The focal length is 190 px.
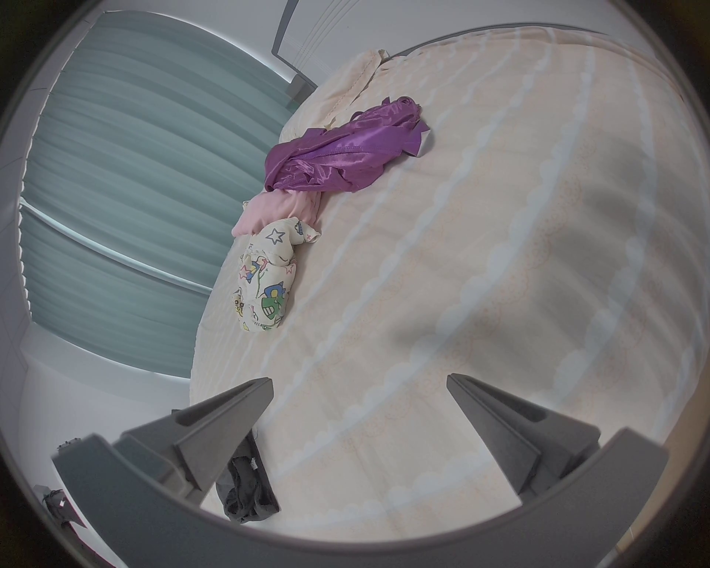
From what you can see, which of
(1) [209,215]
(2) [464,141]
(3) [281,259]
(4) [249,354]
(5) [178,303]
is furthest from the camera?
(5) [178,303]

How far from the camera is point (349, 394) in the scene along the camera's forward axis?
0.519 ft

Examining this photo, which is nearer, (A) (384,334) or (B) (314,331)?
(A) (384,334)

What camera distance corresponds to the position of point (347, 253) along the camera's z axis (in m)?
0.225

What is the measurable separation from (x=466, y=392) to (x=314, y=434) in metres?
0.174

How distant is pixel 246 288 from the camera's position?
27.4 centimetres

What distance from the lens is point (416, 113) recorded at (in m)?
0.206

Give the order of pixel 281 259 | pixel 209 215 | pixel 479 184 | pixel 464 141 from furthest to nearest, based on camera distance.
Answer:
pixel 209 215 → pixel 281 259 → pixel 464 141 → pixel 479 184

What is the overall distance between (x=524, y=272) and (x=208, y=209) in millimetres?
1723

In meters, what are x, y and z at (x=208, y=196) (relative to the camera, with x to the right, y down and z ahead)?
(-1.078, -0.647, 1.132)

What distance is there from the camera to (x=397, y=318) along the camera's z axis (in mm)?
152

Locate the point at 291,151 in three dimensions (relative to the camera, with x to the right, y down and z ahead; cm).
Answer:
(-9.2, -19.4, 23.8)

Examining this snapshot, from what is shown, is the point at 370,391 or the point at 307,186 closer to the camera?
the point at 370,391

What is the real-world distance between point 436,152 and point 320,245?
0.639ft

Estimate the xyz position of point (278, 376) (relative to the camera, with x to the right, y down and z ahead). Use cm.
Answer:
(-10.7, 12.9, 24.4)

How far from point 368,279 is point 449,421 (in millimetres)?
137

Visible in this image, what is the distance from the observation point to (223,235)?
1.351 meters

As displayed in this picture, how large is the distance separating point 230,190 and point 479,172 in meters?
1.594

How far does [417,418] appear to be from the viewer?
11.3 centimetres

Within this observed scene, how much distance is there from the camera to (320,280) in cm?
24.6

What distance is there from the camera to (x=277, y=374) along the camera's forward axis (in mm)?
247

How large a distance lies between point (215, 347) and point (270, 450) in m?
0.562
